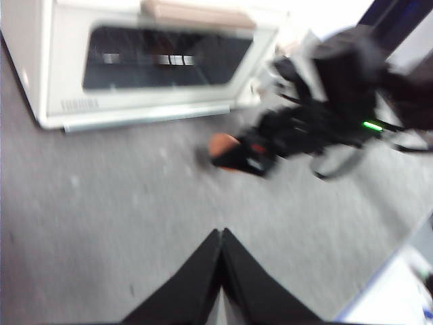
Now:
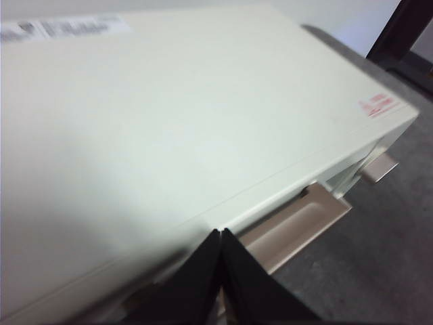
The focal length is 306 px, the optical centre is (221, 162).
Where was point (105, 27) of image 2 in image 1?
out of view
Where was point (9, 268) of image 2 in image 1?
out of view
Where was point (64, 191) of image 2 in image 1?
out of view
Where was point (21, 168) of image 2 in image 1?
out of view
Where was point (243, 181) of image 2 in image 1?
out of view
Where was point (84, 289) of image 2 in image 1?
out of view
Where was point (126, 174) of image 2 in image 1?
out of view
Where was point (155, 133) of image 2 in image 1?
out of view
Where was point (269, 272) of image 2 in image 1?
on the gripper
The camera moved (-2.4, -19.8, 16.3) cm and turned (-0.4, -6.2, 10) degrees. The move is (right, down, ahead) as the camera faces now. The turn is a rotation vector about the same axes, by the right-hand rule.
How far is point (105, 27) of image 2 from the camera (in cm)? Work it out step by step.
Match in image 1: out of view, so can't triangulate
Depth ~ 26.2 cm
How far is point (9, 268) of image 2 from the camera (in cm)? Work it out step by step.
Match in image 1: out of view, so can't triangulate
Depth ~ 11.8 cm
